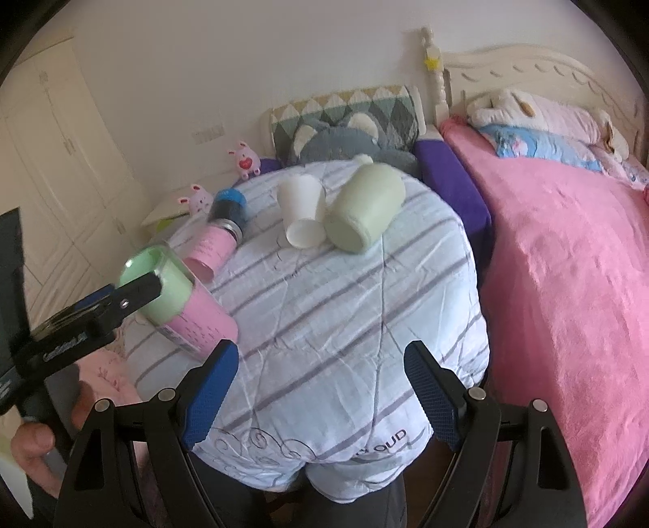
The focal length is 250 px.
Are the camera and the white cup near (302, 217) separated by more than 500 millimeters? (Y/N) N.
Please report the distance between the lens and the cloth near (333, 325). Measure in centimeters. Approximately 24.0 centimeters.
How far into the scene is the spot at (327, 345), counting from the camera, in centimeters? 22.7 centimeters, roughly.
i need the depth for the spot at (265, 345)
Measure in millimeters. 245 millimeters or so.
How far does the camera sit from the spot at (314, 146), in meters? I'd estimate 0.915 meters.
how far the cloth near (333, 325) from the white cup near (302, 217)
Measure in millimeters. I get 135 millimeters.
